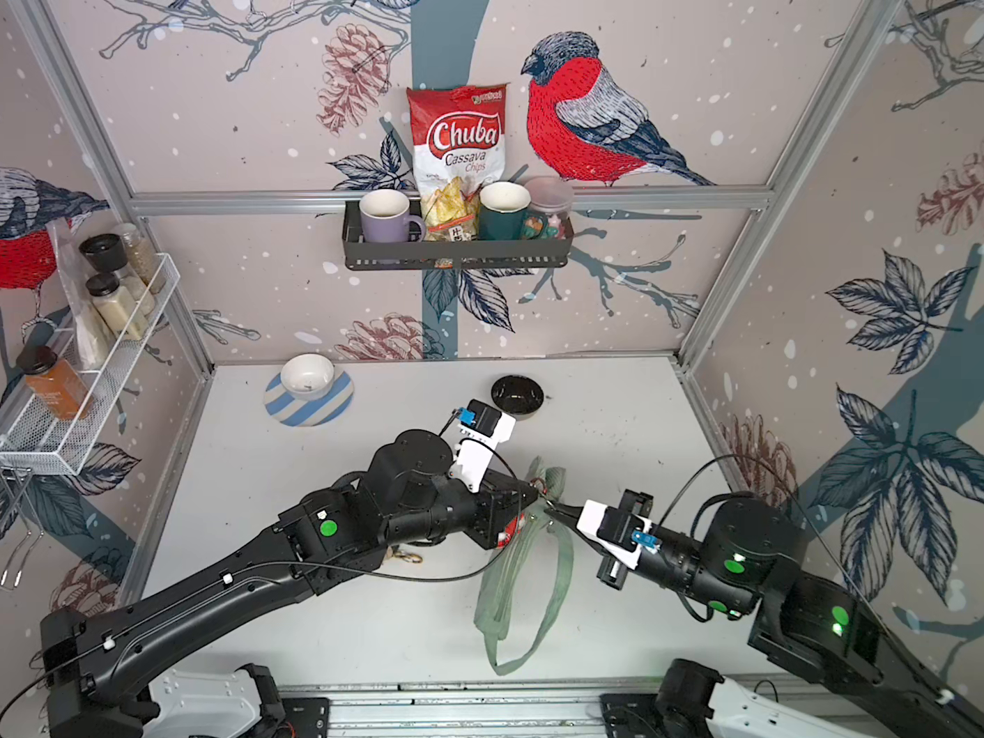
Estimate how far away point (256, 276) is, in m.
1.10
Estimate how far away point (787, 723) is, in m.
0.58
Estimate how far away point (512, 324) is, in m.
1.24
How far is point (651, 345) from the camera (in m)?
1.27
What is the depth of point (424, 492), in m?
0.46
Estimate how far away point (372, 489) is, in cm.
46.8
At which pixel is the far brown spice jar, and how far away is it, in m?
(150, 265), 0.880 m
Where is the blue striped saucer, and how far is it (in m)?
(288, 408), 1.140 m
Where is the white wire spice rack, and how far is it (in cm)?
(118, 323), 78.7 cm
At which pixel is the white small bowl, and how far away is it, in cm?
(309, 375), 116.1 cm
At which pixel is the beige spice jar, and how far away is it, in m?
(116, 306), 0.772 m
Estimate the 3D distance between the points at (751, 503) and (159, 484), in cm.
105.9
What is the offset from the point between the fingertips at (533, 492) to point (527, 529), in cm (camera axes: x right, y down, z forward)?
-0.2, 5.2, 2.8
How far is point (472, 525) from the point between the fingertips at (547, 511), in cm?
9.9
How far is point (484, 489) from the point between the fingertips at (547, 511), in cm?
10.5
